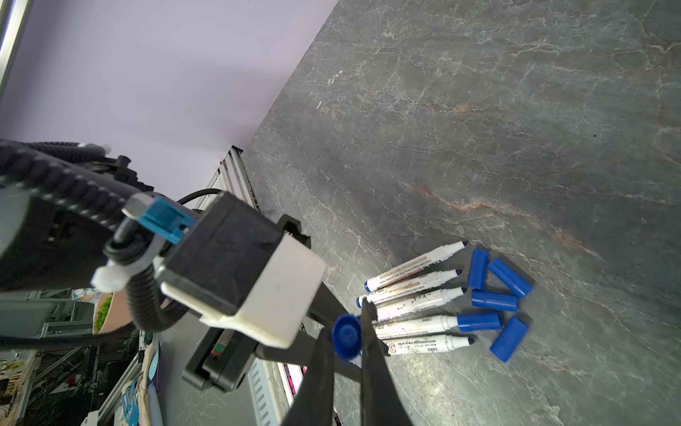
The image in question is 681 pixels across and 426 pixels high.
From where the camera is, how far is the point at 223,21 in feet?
1.590

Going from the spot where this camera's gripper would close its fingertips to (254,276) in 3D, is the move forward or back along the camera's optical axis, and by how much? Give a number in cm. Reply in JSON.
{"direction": "back", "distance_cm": 1.9}

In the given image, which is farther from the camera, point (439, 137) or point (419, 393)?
point (439, 137)

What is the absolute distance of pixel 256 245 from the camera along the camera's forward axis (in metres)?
0.078

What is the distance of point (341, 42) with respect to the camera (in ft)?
1.549

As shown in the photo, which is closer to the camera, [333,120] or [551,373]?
[551,373]

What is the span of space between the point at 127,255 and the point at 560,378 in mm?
280

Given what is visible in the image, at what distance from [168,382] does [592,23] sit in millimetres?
884

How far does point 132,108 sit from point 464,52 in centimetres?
64.3

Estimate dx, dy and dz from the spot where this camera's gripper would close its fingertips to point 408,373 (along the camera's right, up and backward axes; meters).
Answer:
(0.067, -0.113, -0.153)

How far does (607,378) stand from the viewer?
0.168 meters

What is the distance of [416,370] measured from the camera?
243 mm

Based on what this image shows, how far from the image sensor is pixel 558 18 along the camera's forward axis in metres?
0.246

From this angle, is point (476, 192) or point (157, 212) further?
point (476, 192)

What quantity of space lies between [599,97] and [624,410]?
0.227 m

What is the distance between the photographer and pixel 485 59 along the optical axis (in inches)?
11.12

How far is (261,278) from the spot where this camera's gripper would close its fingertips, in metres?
0.042

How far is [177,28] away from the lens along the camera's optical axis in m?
0.463

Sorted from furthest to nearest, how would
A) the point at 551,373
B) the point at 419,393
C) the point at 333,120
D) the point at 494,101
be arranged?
the point at 333,120
the point at 494,101
the point at 419,393
the point at 551,373

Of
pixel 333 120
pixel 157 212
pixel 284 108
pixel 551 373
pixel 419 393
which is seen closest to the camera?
pixel 157 212

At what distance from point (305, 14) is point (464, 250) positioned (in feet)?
1.860

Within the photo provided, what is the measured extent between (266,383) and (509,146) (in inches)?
17.19

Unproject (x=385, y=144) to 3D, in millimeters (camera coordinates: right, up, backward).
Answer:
(58, 81, -340)

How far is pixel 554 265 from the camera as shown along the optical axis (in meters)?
0.200

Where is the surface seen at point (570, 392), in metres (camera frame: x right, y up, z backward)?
(0.167, -0.130, -0.176)

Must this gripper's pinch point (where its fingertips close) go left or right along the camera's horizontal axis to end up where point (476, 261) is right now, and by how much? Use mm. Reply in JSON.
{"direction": "right", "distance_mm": 125}

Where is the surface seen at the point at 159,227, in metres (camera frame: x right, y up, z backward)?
(-0.062, -0.007, -0.080)
